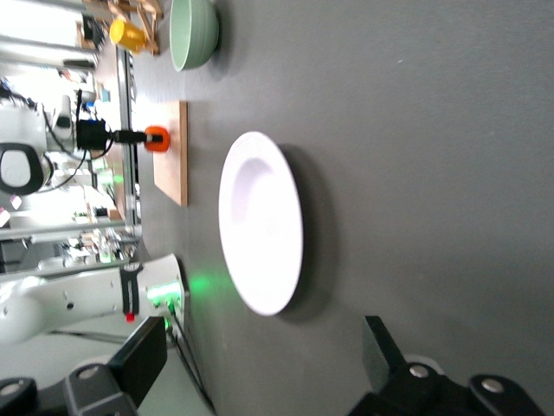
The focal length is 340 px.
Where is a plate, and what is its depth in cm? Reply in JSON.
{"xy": [260, 212], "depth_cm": 43.7}
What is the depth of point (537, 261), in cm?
17.9
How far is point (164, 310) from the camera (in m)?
0.831
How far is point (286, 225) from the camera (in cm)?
37.4
